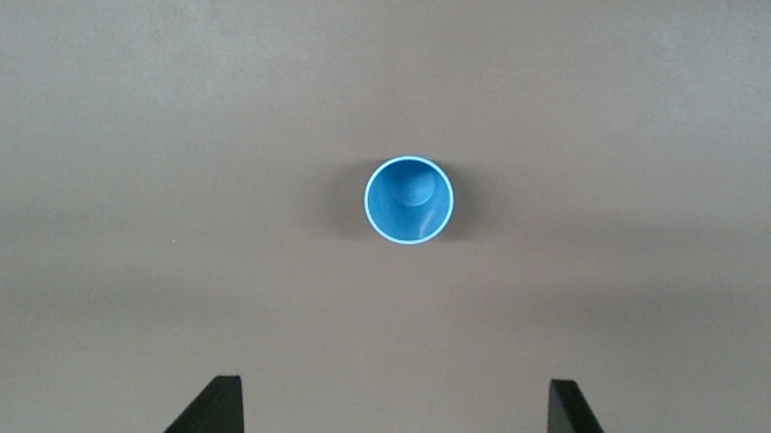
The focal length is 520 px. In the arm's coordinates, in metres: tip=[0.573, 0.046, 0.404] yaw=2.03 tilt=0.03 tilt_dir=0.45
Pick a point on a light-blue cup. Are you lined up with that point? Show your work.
Light-blue cup: pixel (409, 192)
Where the gripper would land: (421, 202)
Gap right in the picture ~ -0.013 m
Gap up in the picture ~ 0.012 m
Picture right, in the arm's axes = (cos(yaw), sin(yaw)) = (cos(2.03), sin(2.03)) = (-0.443, 0.896)
Picture up, in the arm's axes = (-sin(yaw), cos(yaw)) = (-0.896, -0.443)
Move = gap right * picture right + gap up * picture up = -0.013 * (-0.443, 0.896) + 0.012 * (-0.896, -0.443) = (-0.005, -0.017) m
New position = tip + move = (0.573, 0.046) + (-0.005, -0.017) = (0.568, 0.029) m
Distance to move = sqrt((-0.005)**2 + (-0.017)**2) = 0.018 m
Lined up (within 0.02 m)? 0.018 < 0.02, so yes
